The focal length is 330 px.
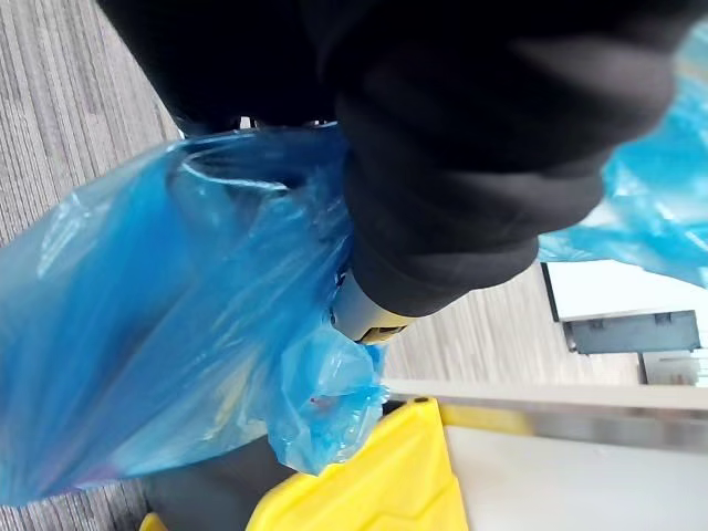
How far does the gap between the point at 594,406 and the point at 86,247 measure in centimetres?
45.1

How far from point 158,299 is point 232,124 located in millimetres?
65

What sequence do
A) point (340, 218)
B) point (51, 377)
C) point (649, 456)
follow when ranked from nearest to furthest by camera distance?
point (340, 218) → point (51, 377) → point (649, 456)

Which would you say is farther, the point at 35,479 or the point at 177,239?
the point at 35,479

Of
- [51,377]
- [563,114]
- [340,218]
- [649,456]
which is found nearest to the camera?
[563,114]

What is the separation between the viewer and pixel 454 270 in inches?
2.94

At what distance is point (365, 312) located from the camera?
0.326 feet

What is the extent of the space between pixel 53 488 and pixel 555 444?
448 mm

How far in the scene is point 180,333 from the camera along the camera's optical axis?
0.391 feet

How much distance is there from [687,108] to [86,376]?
230mm

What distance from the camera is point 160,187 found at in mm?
108

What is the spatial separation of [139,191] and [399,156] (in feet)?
0.305

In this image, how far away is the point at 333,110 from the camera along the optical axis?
0.091 m

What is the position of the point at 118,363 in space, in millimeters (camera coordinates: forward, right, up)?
(126, -92, -33)

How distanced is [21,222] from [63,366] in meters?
0.467

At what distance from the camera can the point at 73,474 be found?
0.160m

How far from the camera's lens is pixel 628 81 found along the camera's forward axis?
0.047 m

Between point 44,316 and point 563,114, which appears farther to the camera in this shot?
point 44,316

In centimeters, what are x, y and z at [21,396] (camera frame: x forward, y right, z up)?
(14.9, -15.3, -5.5)

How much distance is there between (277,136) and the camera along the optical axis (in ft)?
0.330

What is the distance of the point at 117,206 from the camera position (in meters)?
0.110

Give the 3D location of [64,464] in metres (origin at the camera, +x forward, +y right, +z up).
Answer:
(0.158, -0.142, -0.090)

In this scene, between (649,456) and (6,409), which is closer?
(6,409)
